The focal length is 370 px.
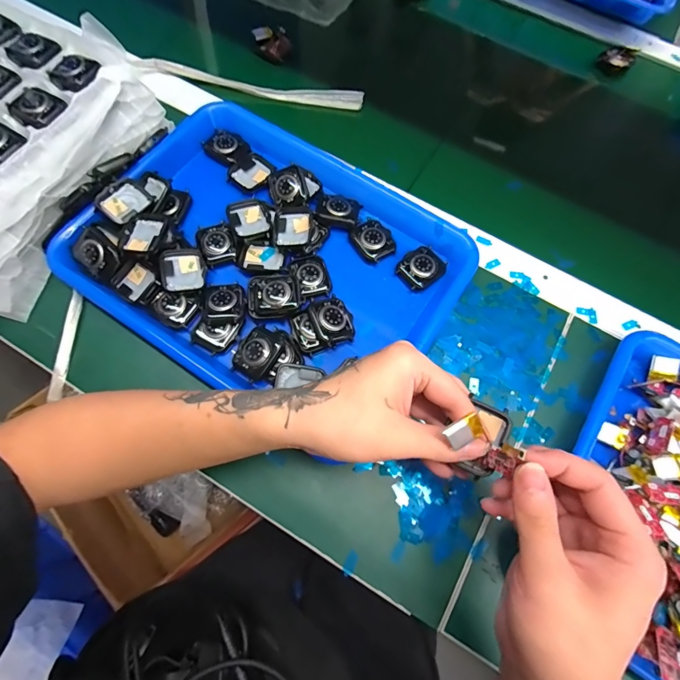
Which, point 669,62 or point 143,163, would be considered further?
point 669,62

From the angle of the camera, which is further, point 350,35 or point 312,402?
point 350,35

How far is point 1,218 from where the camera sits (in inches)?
12.09

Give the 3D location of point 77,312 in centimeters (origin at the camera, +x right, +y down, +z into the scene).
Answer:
(-23.9, -2.5, 33.6)

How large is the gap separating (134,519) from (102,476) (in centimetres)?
75.5

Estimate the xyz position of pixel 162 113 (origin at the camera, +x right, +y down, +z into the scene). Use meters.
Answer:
(-0.182, -0.232, 0.377)

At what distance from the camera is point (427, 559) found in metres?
0.288

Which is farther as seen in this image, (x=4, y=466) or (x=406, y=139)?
(x=406, y=139)

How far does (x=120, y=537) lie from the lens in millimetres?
839

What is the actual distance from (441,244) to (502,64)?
24.42 inches

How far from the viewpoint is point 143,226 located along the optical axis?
34.4 cm

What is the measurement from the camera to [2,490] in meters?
0.239

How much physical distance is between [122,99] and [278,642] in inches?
20.92

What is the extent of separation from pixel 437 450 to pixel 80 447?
0.235 metres

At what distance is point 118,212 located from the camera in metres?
0.348

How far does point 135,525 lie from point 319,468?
0.789 m

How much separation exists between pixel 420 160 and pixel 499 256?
0.572 feet

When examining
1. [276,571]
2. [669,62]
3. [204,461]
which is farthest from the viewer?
[669,62]

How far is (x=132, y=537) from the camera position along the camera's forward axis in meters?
0.851

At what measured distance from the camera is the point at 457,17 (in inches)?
21.12

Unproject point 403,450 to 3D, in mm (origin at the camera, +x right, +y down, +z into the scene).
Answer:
(37, 65, 217)

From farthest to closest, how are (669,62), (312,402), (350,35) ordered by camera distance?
(350,35) > (669,62) > (312,402)

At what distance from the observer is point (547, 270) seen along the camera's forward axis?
377mm
